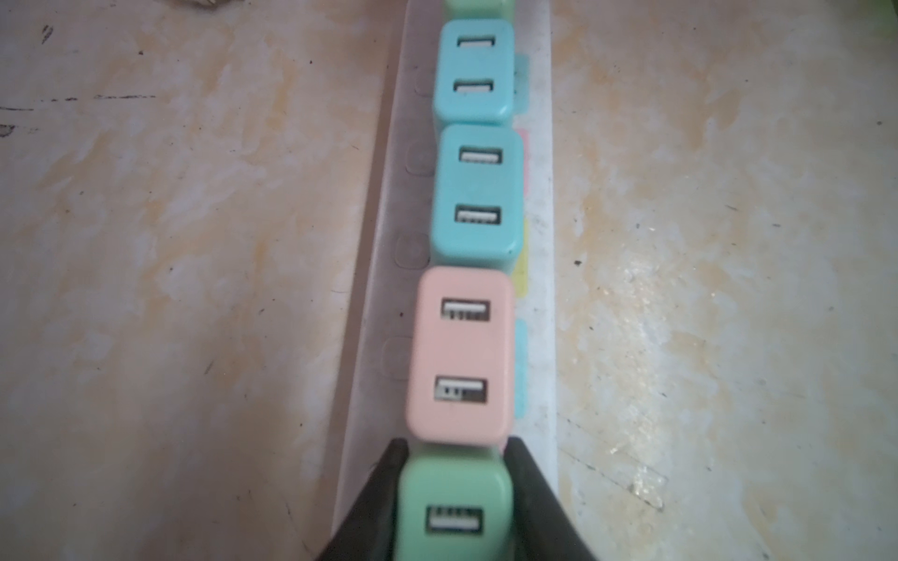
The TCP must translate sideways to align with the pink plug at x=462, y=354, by 0.2 cm right.
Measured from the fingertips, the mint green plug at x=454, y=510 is 2.6 cm away.
